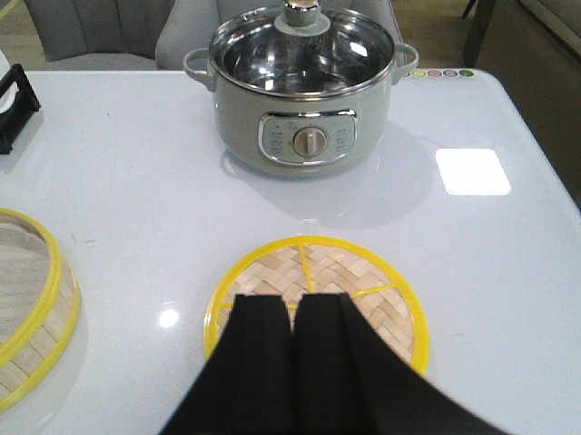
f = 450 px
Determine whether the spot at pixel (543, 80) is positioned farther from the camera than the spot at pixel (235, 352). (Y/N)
Y
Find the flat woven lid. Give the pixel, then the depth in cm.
(349, 271), 48.1 cm
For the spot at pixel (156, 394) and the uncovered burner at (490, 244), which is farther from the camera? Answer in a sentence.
I don't see an uncovered burner.
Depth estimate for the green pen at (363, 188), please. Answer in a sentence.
I'd need a view that shows the green pen, and this one doesn't.
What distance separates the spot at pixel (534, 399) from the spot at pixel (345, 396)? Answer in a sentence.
The distance of the spot at pixel (534, 399) from the spot at pixel (345, 396) is about 42.6 cm.
